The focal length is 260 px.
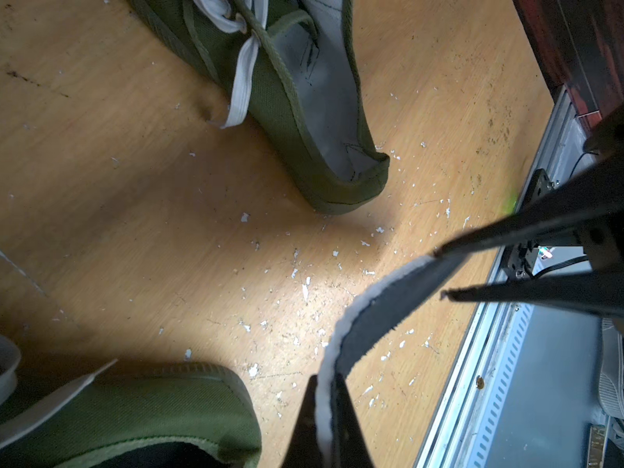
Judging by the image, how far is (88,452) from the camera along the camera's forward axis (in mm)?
117

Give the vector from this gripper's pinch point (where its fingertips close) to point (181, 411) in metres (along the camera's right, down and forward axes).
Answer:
(-0.076, 0.043, 0.054)

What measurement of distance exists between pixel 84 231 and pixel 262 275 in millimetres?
120

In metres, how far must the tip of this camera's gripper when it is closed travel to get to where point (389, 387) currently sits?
0.24

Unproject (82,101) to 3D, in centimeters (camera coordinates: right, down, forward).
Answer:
(-14.5, -7.8, 16.9)

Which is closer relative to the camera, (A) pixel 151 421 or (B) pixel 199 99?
(A) pixel 151 421

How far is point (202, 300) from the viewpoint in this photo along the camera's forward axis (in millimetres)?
200

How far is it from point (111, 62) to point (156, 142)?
5.2cm

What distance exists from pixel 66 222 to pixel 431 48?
1.353 ft

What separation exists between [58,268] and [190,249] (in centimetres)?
7.3

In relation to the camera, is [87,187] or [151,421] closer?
[151,421]

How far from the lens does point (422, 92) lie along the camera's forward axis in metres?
0.33

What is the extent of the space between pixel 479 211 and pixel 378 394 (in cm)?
28.1

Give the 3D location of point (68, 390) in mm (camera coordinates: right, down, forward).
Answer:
(-114, 69, 125)

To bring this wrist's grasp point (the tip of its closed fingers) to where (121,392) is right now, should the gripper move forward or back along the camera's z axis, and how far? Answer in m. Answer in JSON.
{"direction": "forward", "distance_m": 0.045}

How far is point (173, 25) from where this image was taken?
17.1cm

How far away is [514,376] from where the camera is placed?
0.41 meters

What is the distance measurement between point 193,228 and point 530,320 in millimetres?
537

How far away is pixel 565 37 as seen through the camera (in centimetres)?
47.8

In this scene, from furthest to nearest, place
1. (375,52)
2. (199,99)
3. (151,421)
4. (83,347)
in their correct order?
1. (375,52)
2. (199,99)
3. (83,347)
4. (151,421)

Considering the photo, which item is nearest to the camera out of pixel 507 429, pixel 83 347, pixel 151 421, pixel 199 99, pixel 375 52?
pixel 151 421

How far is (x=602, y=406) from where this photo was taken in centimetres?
54.5

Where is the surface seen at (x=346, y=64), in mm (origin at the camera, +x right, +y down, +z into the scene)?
(25, -112, 185)

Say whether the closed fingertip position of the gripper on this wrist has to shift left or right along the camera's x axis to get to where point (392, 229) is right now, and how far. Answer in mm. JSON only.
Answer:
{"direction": "right", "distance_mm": 90}

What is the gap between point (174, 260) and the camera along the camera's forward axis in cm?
19.2

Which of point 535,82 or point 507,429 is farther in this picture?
point 535,82

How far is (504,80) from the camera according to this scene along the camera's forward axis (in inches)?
16.77
